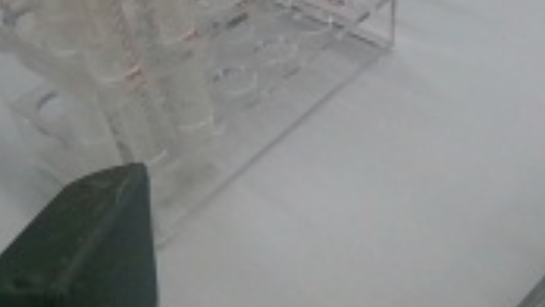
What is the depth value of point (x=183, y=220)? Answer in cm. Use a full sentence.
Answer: From the viewpoint of this photo, point (x=183, y=220) is 26.6 centimeters away.
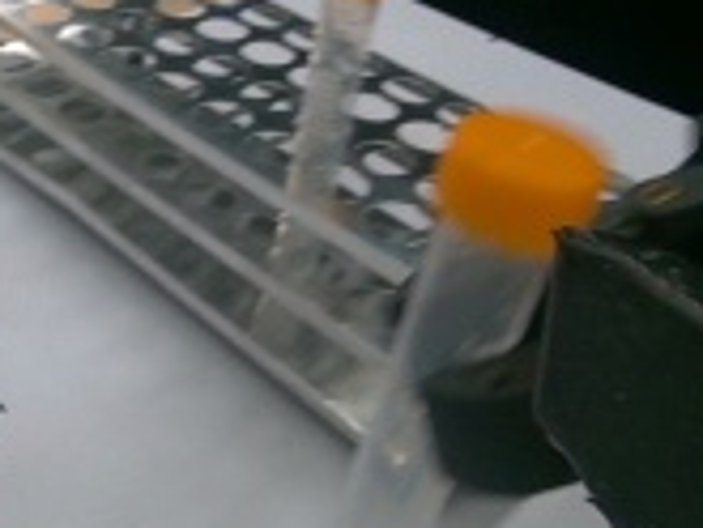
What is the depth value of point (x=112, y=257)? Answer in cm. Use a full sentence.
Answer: From the viewpoint of this photo, point (x=112, y=257) is 34.2 centimeters away.
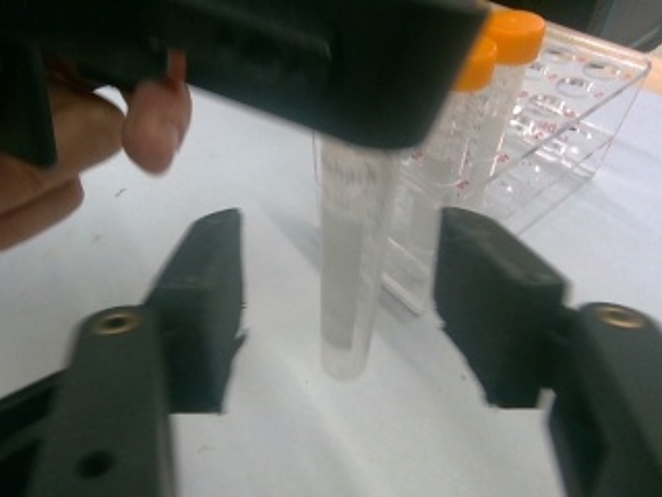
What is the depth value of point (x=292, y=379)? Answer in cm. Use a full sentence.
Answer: From the viewpoint of this photo, point (x=292, y=379) is 19.9 centimeters away.
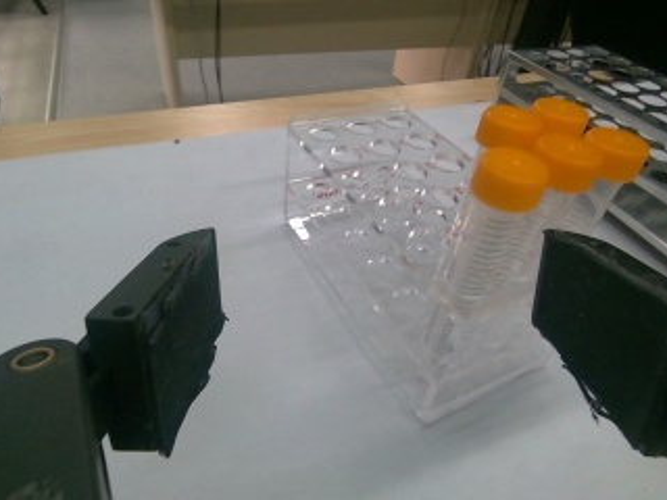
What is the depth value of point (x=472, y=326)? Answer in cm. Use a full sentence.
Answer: From the viewpoint of this photo, point (x=472, y=326) is 15.7 centimeters away.
